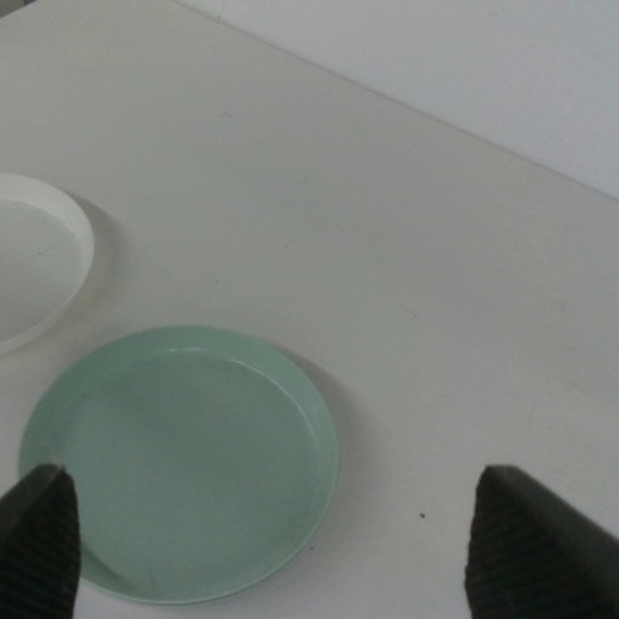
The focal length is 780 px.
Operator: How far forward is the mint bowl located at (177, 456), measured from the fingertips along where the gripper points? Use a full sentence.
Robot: The approach-axis offset between the TCP and the mint bowl is 30.6 cm.
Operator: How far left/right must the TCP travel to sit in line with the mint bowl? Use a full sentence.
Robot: Laterally, the mint bowl lies away from the gripper tips by 4.1 cm left.
